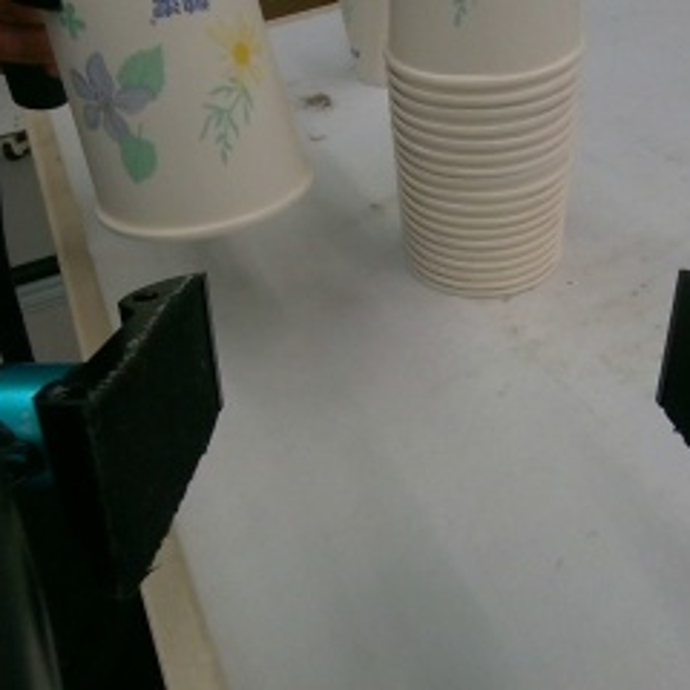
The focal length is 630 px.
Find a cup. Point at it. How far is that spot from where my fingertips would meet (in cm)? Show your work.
Where the fingertips would meet: pixel (439, 380), depth ≈ 11.2 cm
Cup: pixel (168, 64), depth ≈ 16.6 cm
Ahead = object depth − fingertip depth = 16.6 − 11.2 = 5.4 cm
Right of the fingertips ≈ -6.8 cm
Down from the fingertips ≈ -8.1 cm
Straight-line distance = √(ahead² + right² + down²) = √(5.4² + (-6.8)² + (-8.1)²) = 11.9 cm
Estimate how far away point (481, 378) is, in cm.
23.7
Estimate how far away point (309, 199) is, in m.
0.34
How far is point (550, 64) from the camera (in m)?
0.21
